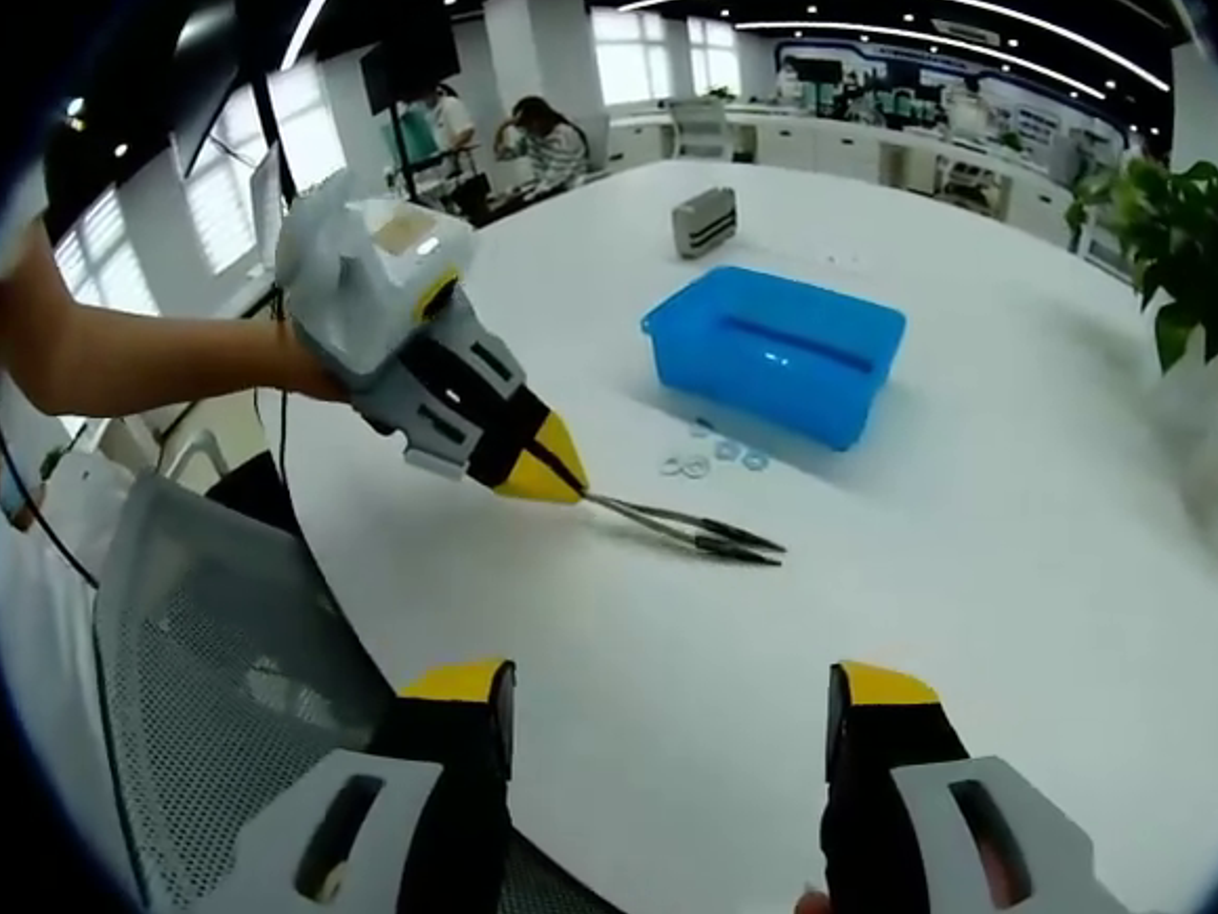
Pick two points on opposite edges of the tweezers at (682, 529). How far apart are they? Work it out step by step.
Real size ≈ 9.8 cm
Edges: (611, 512), (780, 554)
Size in pixels = √((780 - 611)² + (554 - 512)²) = 174 px
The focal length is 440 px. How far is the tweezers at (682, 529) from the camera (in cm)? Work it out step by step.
Depth = focal length × real size / size in pixels = 440 × 9.8 / 174 = 24.8 cm
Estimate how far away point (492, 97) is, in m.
3.048
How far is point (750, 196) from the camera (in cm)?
69.6
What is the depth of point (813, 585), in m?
0.210
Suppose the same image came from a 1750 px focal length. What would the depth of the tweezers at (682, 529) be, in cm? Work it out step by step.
Depth = focal length × real size / size in pixels = 1750 × 9.8 / 174 = 98.6 cm
